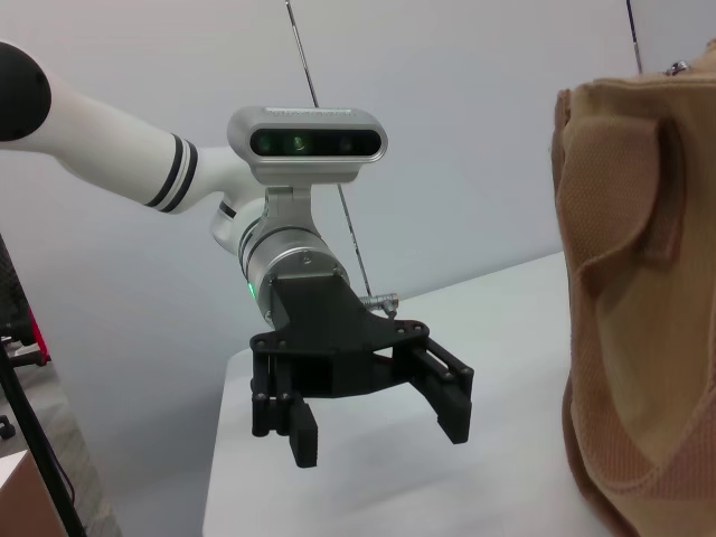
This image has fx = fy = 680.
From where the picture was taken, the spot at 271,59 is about 78.8 cm away.
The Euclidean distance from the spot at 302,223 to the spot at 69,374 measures 49.5 cm.
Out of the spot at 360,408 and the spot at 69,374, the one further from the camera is the spot at 69,374.
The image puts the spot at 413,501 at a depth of 42.4 cm.
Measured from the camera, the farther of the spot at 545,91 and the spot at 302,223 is the spot at 545,91.
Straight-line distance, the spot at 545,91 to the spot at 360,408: 48.8 cm.
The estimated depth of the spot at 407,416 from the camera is 53.8 cm.
